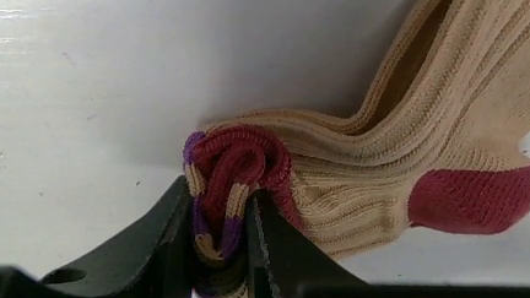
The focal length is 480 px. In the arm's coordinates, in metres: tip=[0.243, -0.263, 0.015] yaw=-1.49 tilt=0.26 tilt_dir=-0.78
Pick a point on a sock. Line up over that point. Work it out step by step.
Sock: at (523, 16)
Where the gripper would land: (223, 187)
Offset right in the picture ≈ 0.084 m
Offset up in the picture ≈ 0.049 m
Picture right, in the arm's axes = (cos(yaw), sin(yaw)) = (cos(-1.49), sin(-1.49)) = (0.081, -0.997)
Picture up, in the arm's axes = (-sin(yaw), cos(yaw)) = (0.997, 0.081)
Move = offset right × picture right + offset up × picture up = 0.084 × (0.081, -0.997) + 0.049 × (0.997, 0.081) = (0.056, -0.080) m
Target = tip + move = (0.243, -0.263) + (0.056, -0.080) = (0.299, -0.343) m
Length of the move = √(0.056² + (-0.080)²) = 0.098 m
Already lined up (within 0.02 m)? 0.098 ≥ 0.02, so no
